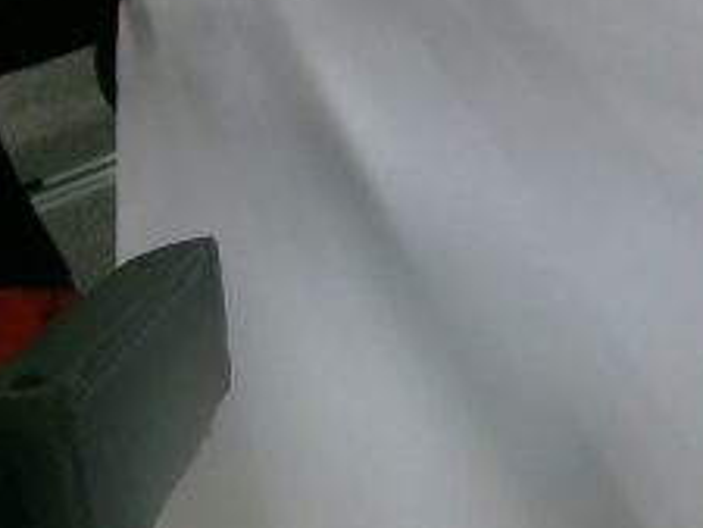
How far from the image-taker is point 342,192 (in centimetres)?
25.9

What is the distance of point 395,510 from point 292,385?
2.03 inches

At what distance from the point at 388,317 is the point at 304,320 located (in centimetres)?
2.8

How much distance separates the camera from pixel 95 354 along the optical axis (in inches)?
2.81

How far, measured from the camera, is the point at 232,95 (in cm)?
31.5

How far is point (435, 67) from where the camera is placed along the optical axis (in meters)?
0.289

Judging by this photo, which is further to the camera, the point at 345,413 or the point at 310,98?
the point at 310,98

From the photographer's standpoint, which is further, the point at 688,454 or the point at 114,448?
the point at 688,454

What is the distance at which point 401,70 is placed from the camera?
29.4cm

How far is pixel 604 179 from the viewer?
0.746ft

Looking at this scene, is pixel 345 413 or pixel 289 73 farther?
pixel 289 73

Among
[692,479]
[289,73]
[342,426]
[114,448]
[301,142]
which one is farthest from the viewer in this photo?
[289,73]

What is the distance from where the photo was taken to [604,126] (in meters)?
0.242

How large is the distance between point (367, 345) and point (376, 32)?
0.549ft

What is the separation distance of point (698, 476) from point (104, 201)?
4.244 feet

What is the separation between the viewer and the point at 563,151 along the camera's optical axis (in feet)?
0.789

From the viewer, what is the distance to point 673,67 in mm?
250

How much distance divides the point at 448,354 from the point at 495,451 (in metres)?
0.033

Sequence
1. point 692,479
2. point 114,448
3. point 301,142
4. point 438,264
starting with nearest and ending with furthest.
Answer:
point 114,448
point 692,479
point 438,264
point 301,142

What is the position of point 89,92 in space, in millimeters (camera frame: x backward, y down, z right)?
(-1552, -375, -559)

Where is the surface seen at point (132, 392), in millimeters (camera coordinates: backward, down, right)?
(-76, 13, -22)

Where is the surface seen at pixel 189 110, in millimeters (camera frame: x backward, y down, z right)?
(-316, -69, -71)

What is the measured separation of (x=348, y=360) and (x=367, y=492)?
0.042 metres
